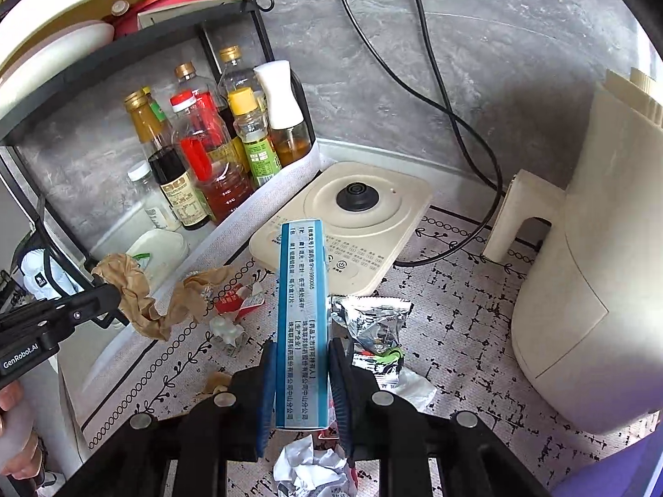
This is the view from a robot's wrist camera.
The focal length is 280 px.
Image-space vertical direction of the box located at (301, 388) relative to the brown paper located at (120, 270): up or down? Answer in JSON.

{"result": "down"}

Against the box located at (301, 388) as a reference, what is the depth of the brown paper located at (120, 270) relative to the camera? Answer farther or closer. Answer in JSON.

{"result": "farther"}

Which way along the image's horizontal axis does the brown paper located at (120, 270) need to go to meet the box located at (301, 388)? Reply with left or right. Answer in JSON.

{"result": "right"}

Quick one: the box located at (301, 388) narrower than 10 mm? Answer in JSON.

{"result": false}

